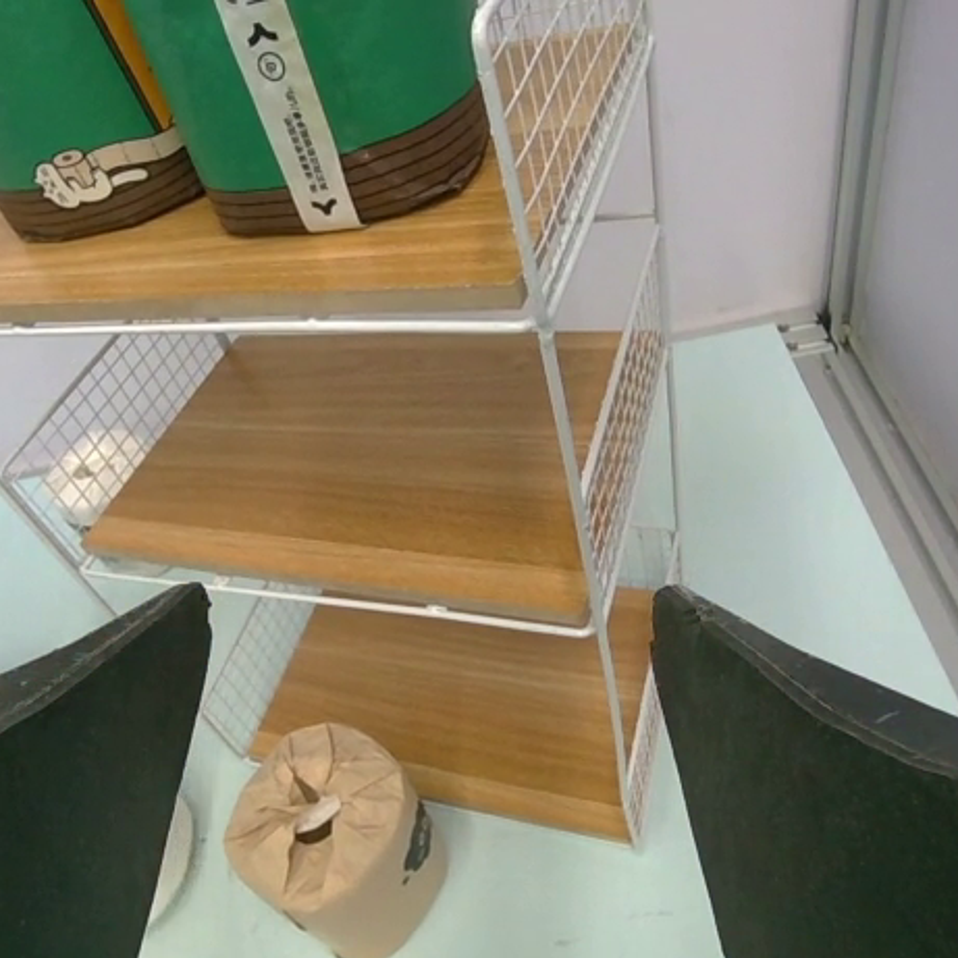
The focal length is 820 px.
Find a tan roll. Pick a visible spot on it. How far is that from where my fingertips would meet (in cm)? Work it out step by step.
Where the fingertips would meet: pixel (426, 597), depth ≈ 14.9 cm
Tan roll: pixel (333, 840), depth ≈ 44.4 cm
Forward = object depth - fingertip depth = 44.4 - 14.9 = 29.5 cm
Right of the fingertips ≈ -5.3 cm
Down from the fingertips ≈ 16.7 cm
Straight-line distance = sqrt(forward^2 + right^2 + down^2) = sqrt(29.5^2 + (-5.3)^2 + 16.7^2) = 34.3 cm
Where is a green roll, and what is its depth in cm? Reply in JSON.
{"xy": [42, 88], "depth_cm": 27.6}
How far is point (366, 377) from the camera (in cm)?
49.1
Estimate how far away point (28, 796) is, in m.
0.083
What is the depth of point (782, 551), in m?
0.623
